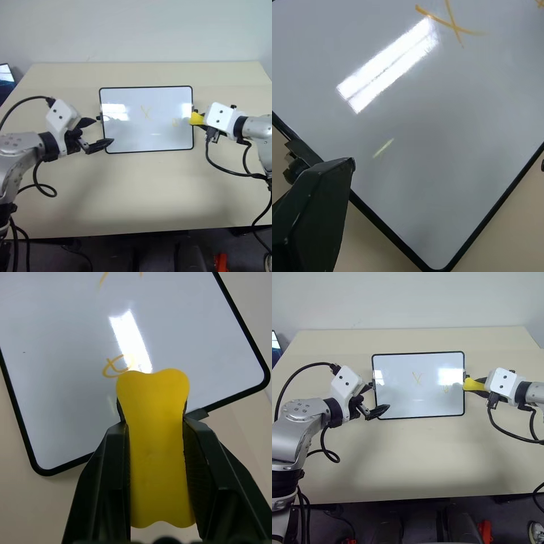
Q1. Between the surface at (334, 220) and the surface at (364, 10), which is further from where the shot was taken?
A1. That's the surface at (364, 10).

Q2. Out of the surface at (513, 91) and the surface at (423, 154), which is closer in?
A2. the surface at (423, 154)

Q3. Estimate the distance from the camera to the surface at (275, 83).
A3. It's roughly 15.6 cm from the lens.

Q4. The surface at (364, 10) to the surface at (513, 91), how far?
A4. Roughly 12.1 cm in a straight line.

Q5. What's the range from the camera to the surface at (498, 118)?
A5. Around 20.6 cm.

